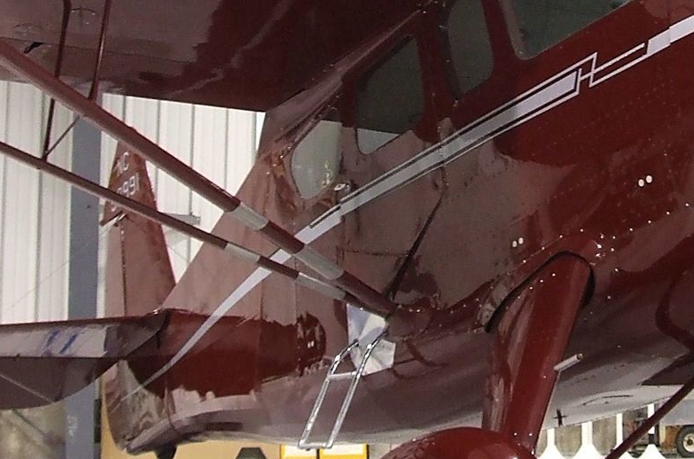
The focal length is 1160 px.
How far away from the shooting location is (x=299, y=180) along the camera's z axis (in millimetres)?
5403

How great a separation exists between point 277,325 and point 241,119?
34.3ft

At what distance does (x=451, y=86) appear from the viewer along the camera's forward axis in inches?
168

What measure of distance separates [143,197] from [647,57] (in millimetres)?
5703

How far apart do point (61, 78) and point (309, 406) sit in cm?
185

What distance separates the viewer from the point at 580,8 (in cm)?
374

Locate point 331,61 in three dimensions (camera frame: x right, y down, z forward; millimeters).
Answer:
(-62, -724, 5040)

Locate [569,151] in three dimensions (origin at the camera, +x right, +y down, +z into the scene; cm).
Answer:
(70, -24, 363)

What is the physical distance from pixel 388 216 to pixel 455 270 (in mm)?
544

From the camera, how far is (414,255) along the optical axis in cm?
444

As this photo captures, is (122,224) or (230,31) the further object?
(122,224)

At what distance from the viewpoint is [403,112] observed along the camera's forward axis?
4.56 m

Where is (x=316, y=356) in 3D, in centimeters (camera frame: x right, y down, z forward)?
(-13, 58, 553)

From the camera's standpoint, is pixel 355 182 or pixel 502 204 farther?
pixel 355 182

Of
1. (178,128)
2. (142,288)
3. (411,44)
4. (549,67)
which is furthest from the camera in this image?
(178,128)

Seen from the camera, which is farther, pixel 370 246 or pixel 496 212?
pixel 370 246

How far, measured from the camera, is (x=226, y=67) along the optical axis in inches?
204

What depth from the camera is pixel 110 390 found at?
8548 millimetres

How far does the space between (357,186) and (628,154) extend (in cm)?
166

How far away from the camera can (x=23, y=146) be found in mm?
16015

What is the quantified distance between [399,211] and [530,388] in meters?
1.37

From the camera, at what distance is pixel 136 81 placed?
5.39m

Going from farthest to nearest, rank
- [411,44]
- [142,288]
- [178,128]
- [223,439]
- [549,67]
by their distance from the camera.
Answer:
[178,128], [142,288], [223,439], [411,44], [549,67]
